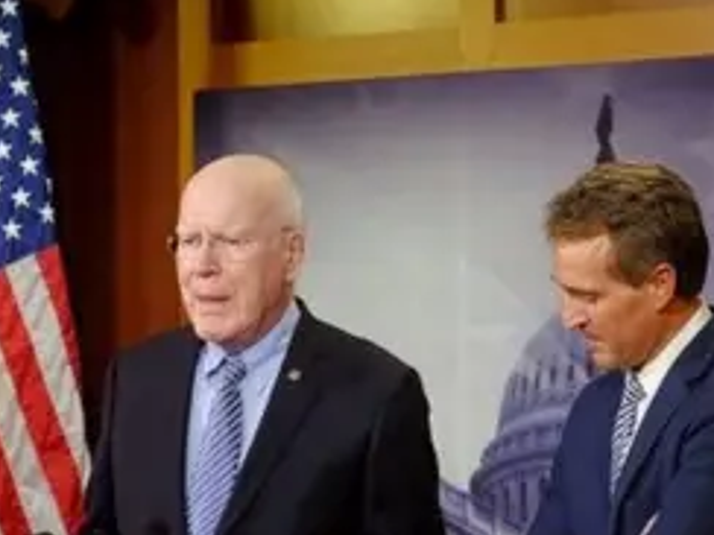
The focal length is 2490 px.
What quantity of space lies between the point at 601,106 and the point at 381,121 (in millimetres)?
568

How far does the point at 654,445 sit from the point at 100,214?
2986 millimetres

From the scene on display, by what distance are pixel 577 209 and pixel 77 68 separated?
9.69 ft

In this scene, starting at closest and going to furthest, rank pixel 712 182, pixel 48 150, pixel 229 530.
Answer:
pixel 229 530 → pixel 712 182 → pixel 48 150

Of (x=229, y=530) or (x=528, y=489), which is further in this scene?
(x=528, y=489)

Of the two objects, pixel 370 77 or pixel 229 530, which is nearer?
pixel 229 530

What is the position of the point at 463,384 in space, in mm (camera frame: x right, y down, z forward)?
(219, 240, 5115)

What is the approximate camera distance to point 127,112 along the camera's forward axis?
582 centimetres

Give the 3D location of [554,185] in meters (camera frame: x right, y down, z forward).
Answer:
(0.39, -0.16, 4.97)

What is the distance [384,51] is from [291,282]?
2.02 m

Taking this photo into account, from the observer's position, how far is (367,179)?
5.28m

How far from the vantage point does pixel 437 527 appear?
3.27 meters

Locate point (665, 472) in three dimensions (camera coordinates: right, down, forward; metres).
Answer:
(0.38, 0.25, 3.06)

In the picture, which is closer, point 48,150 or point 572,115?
point 572,115

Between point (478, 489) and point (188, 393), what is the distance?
1859 mm

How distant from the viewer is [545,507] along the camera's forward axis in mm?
3291

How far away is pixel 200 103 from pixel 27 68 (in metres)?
0.39

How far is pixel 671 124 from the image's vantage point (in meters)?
4.77

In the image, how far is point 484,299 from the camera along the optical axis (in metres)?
5.09

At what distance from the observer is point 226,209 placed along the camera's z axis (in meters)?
3.18

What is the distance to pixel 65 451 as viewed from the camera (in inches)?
214

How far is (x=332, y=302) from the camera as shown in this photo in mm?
5368

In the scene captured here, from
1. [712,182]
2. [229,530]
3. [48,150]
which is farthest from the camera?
[48,150]
